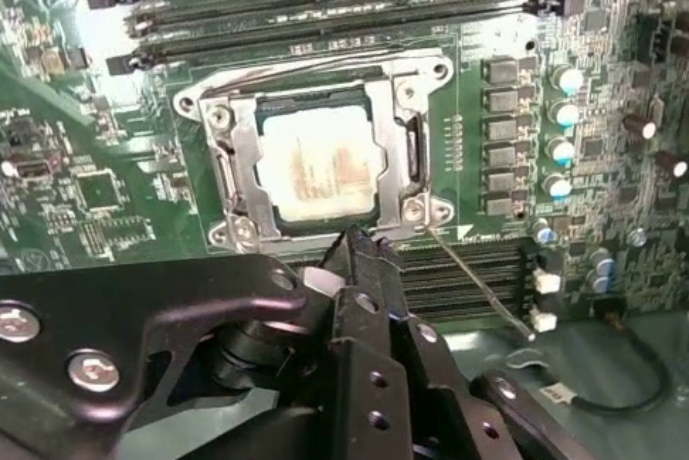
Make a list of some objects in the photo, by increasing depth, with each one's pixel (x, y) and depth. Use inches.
1. cylindrical capacitor: [569, 80], 7.7 in
2. metal CPU socket bracket: [394, 88], 7.9 in
3. cylindrical capacitor: [566, 114], 7.9 in
4. cylindrical capacitor: [637, 125], 8.0 in
5. cylindrical capacitor: [674, 165], 8.2 in
6. cylindrical capacitor: [562, 151], 8.2 in
7. cylindrical capacitor: [556, 186], 8.5 in
8. cylindrical capacitor: [543, 233], 9.0 in
9. black cable: [648, 354], 9.0 in
10. cylindrical capacitor: [603, 264], 9.2 in
11. cylindrical capacitor: [598, 284], 9.4 in

